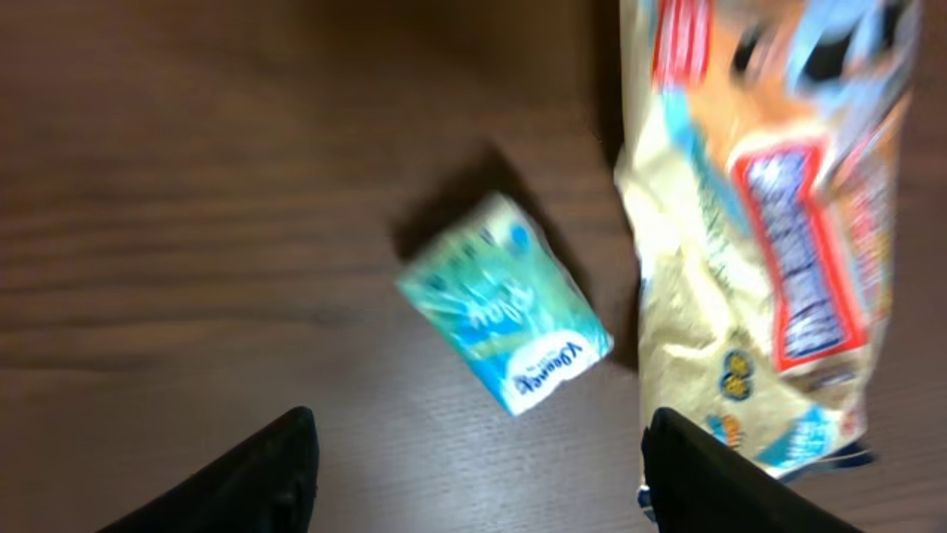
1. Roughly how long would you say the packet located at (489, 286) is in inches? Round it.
3
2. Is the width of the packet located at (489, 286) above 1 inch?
Yes
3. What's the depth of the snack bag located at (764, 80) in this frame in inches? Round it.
6
